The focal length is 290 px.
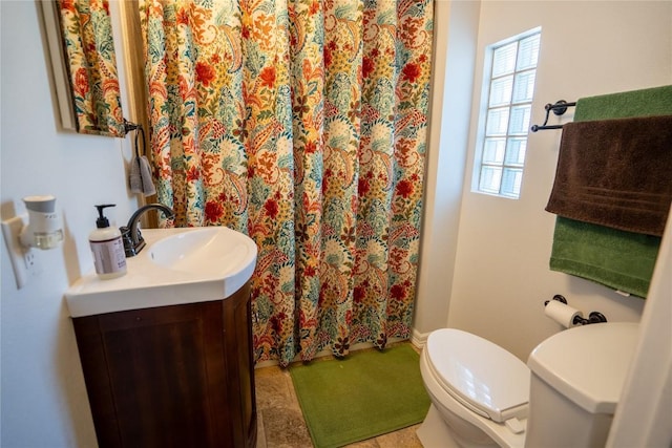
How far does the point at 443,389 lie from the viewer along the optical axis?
1082 mm

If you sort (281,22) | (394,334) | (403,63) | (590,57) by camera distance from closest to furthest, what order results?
1. (590,57)
2. (281,22)
3. (403,63)
4. (394,334)

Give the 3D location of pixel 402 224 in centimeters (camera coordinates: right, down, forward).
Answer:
(42, 0, 185)

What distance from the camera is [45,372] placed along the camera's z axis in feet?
2.16

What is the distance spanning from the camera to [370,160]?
1.73 meters

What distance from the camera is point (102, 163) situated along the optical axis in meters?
1.00

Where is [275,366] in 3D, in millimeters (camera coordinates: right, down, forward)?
(-375, 886, 1814)

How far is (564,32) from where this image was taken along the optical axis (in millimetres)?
1214

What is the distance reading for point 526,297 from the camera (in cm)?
145

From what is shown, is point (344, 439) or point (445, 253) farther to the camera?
point (445, 253)

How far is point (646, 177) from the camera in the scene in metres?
0.93

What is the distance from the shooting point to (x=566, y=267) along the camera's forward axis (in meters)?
1.19

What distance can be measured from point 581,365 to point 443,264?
3.87 ft

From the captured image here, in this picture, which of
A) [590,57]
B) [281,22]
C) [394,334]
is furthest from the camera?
[394,334]

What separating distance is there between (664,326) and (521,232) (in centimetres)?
116

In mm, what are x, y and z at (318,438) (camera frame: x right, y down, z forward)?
(-82, 1010, 1380)

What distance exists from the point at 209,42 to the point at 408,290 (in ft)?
5.74

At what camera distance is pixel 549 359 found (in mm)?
740

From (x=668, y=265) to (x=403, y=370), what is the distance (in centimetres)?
165

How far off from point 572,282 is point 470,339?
488 mm

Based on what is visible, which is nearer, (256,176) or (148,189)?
(148,189)

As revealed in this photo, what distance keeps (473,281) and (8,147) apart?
1.97m

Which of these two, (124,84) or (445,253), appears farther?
(445,253)
